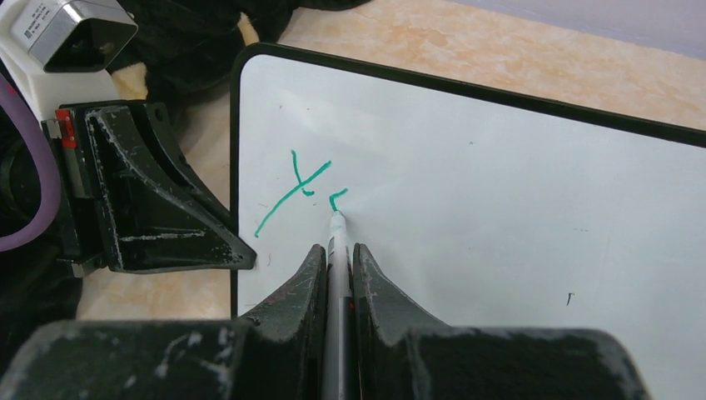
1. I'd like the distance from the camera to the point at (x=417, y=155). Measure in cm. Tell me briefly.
17.0 centimeters or so.
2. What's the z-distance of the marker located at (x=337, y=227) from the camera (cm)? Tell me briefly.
Around 18.4 centimeters.
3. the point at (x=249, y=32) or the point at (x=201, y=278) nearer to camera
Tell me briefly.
The point at (x=201, y=278) is closer to the camera.
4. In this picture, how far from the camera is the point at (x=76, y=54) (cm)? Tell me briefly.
Around 19.6 centimeters.
